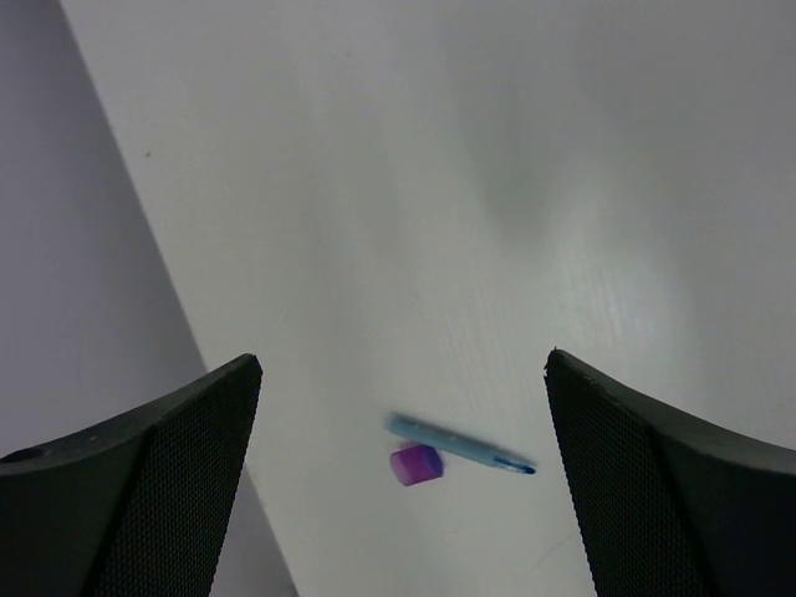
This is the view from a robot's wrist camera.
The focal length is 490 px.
The thin blue pen at (476, 450) and the purple cap at (416, 465): distance?
around 4.6 cm
What's the z-distance of the thin blue pen at (476, 450) from the camera?
around 31.4 cm
What does the purple cap at (416, 465) measure across?
around 3.3 cm
